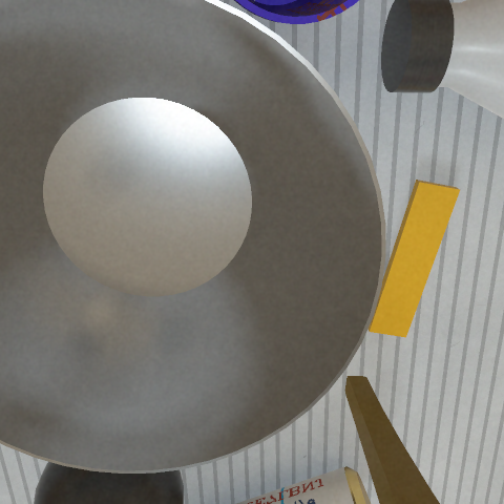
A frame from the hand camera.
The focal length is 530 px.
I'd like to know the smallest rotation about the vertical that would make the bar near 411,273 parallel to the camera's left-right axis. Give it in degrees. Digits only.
78

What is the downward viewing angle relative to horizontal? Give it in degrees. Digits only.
67

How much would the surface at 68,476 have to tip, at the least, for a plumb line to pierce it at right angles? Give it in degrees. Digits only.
65

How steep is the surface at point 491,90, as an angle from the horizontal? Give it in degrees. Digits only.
53

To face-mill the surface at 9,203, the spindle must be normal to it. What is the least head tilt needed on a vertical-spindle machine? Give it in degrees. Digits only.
50

